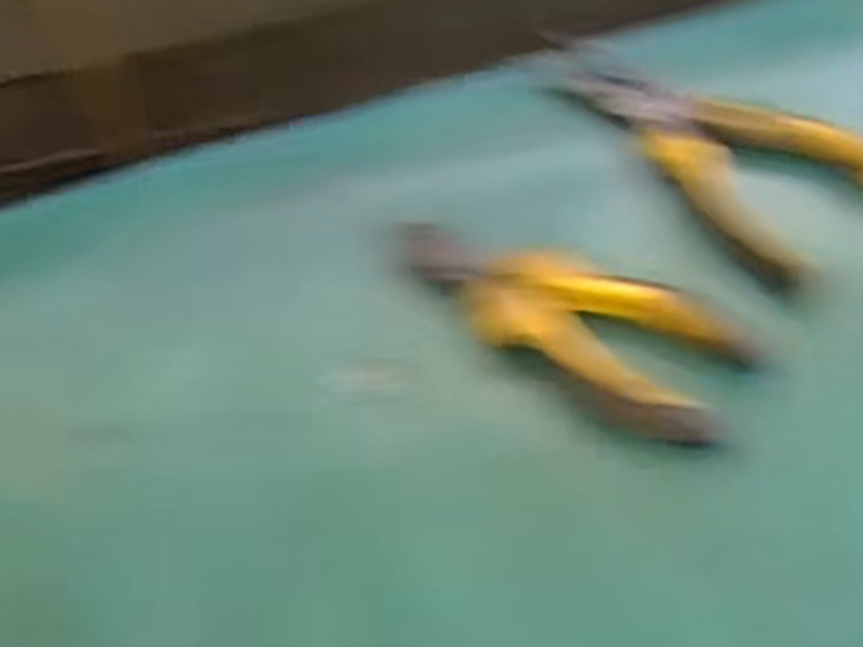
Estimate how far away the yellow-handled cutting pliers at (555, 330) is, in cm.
43.1
